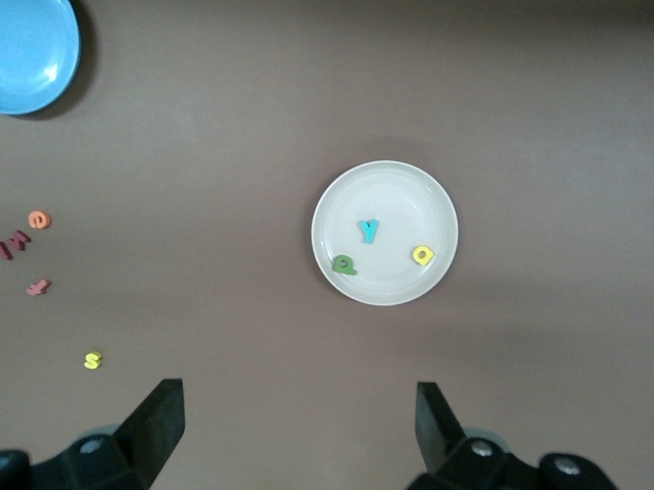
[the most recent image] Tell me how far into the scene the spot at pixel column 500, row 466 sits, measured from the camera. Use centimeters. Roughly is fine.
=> 10
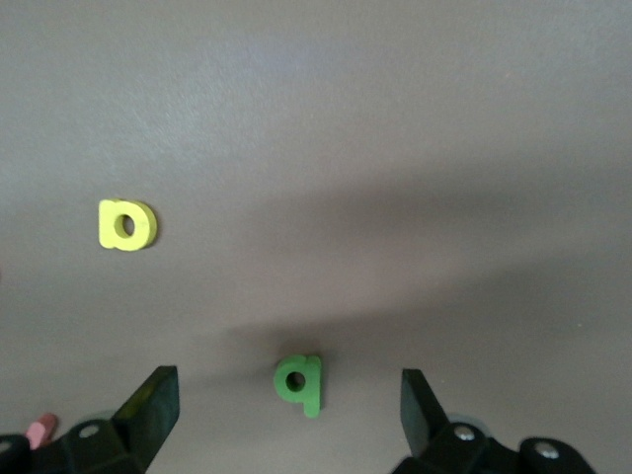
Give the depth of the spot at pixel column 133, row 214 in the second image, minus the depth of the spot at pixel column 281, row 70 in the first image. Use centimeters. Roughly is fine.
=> -35
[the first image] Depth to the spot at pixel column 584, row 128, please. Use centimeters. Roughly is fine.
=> 53
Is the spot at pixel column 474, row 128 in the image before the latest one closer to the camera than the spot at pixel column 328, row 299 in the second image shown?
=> no
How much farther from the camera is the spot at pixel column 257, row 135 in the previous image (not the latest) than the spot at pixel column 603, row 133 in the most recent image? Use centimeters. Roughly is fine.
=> 37
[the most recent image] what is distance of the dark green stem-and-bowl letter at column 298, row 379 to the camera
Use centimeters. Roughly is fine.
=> 20
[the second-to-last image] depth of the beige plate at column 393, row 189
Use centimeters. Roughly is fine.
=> 54
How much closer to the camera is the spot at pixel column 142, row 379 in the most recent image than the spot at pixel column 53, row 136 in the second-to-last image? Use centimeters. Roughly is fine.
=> 34
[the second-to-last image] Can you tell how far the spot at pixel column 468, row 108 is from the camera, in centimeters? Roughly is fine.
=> 53
